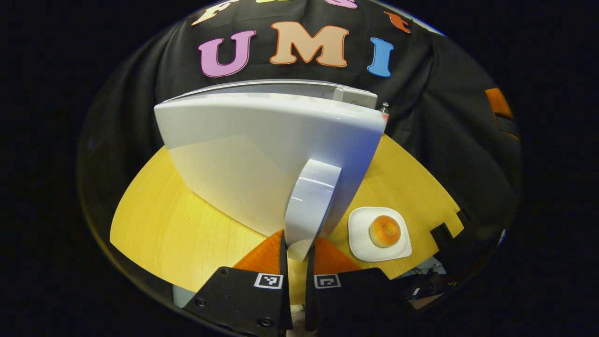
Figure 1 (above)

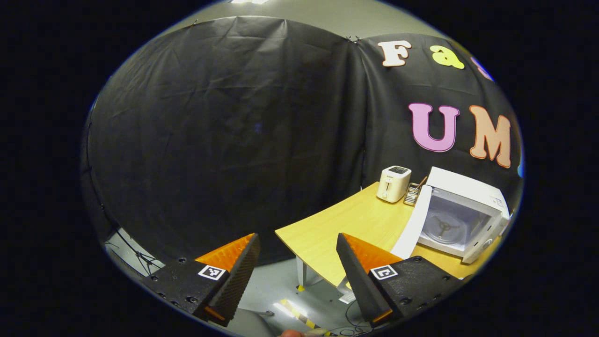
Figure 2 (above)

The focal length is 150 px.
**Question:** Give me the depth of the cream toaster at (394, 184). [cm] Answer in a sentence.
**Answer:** I'd estimate 58.9 centimetres.

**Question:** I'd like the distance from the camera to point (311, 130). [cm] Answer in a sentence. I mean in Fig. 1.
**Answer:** That's 7.8 centimetres.

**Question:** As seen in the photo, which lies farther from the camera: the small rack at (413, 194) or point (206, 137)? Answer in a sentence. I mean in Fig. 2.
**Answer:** The small rack at (413, 194) lies farther out.

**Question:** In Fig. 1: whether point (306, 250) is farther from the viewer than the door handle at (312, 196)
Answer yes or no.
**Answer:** yes

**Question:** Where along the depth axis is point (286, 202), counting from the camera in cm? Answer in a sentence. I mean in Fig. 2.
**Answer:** I'd say 72.7 centimetres.

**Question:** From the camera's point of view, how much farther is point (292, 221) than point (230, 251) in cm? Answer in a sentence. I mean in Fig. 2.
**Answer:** Point (292, 221) sits 68.6 centimetres further back.

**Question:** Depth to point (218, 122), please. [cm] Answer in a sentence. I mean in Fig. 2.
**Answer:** That's 46.0 centimetres.

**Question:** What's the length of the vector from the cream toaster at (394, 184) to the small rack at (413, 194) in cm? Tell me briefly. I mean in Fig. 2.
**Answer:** roughly 15.1 centimetres

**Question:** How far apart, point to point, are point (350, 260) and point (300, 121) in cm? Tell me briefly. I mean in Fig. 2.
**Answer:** Close to 64.2 centimetres.

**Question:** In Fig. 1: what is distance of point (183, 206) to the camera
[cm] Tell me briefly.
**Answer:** Approximately 25.7 centimetres.

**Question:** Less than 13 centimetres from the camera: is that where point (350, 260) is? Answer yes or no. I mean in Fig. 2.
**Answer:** yes

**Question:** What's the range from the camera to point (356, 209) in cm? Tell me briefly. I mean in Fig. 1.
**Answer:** Looks like 28.8 centimetres.

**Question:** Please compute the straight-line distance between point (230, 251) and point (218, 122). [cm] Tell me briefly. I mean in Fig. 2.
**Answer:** Somewhere around 51.4 centimetres.

